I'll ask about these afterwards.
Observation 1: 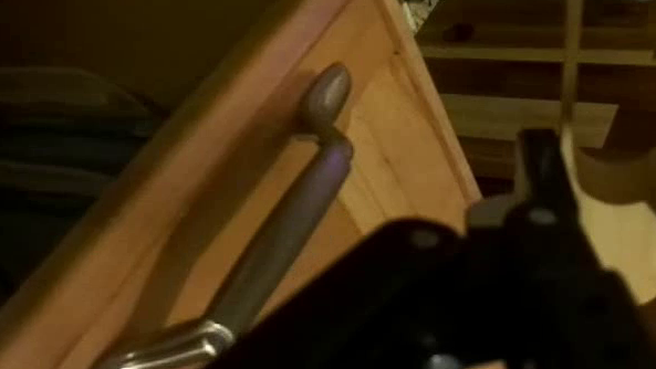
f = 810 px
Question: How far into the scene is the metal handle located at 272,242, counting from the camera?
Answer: ~21.2 cm

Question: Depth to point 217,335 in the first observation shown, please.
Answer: ~19.9 cm

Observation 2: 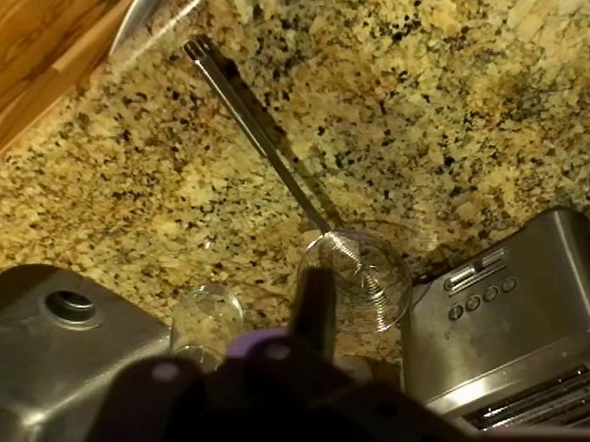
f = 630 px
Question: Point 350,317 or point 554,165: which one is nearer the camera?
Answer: point 554,165

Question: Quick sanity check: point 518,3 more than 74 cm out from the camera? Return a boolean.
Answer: false

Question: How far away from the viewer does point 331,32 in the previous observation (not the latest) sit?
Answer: ~25.7 cm

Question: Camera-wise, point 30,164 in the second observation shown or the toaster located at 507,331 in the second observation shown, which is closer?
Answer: the toaster located at 507,331 in the second observation shown

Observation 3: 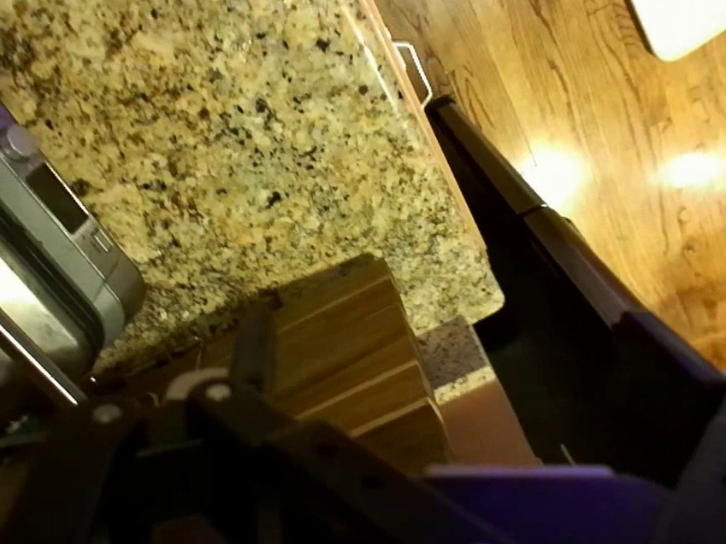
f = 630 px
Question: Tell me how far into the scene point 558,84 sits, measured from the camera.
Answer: ~163.2 cm

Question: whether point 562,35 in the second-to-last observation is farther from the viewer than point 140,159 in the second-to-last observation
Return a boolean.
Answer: false

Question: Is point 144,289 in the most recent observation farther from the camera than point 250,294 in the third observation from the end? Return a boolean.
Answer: true

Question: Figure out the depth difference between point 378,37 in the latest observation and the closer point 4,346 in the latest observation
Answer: ~13.5 cm

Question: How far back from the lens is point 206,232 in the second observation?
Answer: ~77.3 cm

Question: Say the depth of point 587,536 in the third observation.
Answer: ~8.5 cm

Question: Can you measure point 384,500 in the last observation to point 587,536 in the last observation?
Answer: ~2.8 cm

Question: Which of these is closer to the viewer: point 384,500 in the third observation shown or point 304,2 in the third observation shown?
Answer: point 384,500 in the third observation shown

